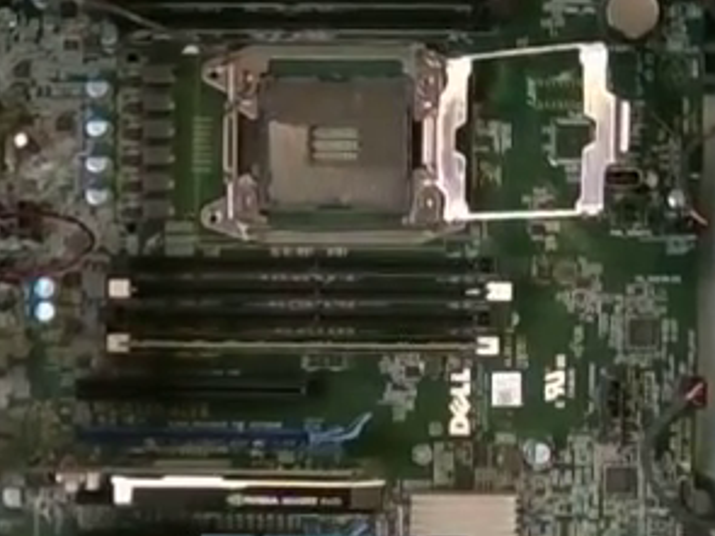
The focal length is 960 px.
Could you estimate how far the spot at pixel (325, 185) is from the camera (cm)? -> 37.7
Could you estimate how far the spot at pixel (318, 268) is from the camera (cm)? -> 37.4
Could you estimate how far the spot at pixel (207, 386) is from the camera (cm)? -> 36.4
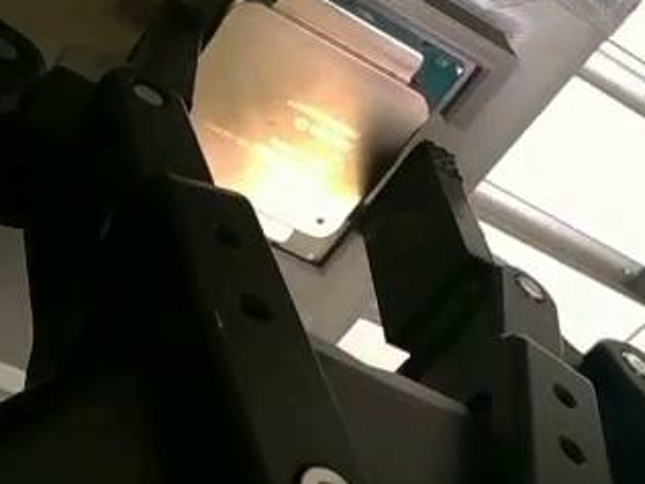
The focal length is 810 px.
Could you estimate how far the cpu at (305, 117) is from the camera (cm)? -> 14.8
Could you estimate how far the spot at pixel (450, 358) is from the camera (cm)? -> 11.7
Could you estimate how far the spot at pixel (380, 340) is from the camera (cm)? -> 20.2
